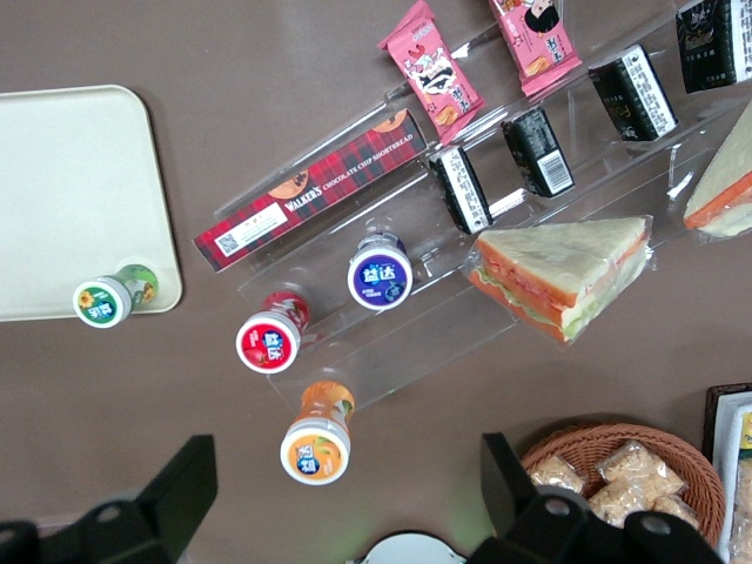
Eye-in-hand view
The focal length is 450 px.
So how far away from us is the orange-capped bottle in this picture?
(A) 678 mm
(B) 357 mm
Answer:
(B) 357 mm
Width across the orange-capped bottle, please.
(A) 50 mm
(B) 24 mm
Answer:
(A) 50 mm
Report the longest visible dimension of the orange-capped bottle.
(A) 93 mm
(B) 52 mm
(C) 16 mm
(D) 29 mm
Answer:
(A) 93 mm
